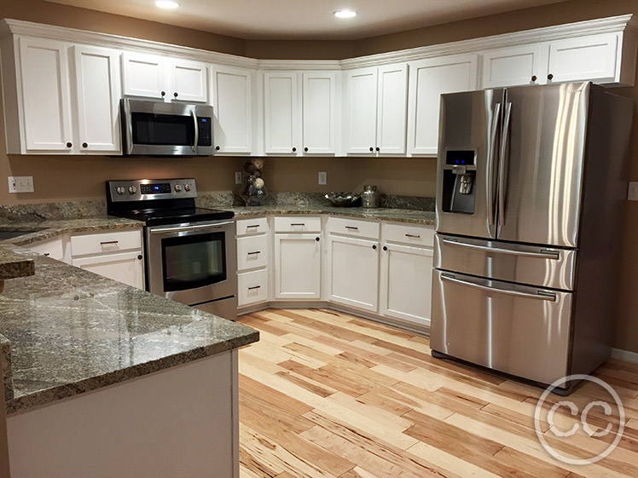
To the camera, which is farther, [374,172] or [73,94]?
[374,172]

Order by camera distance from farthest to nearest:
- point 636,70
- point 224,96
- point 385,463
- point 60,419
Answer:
point 224,96 → point 636,70 → point 385,463 → point 60,419

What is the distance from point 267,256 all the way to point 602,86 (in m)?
2.71

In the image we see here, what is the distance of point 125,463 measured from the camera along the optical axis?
3.99 feet

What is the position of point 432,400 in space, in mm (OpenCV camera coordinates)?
(619, 882, 2932)

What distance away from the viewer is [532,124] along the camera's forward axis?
2932mm

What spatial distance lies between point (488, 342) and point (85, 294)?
2371 mm

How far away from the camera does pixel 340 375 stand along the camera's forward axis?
3.27 metres

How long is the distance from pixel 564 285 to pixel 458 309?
0.67 meters

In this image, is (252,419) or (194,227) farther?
(194,227)

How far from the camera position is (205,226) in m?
3.95

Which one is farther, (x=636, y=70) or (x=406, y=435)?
(x=636, y=70)

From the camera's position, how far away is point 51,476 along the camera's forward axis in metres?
1.10

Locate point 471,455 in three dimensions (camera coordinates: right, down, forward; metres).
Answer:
(0.68, 0.96, 2.40)

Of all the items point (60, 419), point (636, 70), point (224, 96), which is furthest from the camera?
point (224, 96)

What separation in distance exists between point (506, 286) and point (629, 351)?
1.12 meters

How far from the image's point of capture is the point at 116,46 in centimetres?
372

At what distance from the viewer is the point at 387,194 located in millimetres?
4766

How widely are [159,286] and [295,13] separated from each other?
219 cm

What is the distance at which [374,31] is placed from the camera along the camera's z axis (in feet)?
14.9

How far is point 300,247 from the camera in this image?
4.53m

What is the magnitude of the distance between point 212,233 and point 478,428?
2312 millimetres

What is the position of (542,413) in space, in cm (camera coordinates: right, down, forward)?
(116, 91, 279)
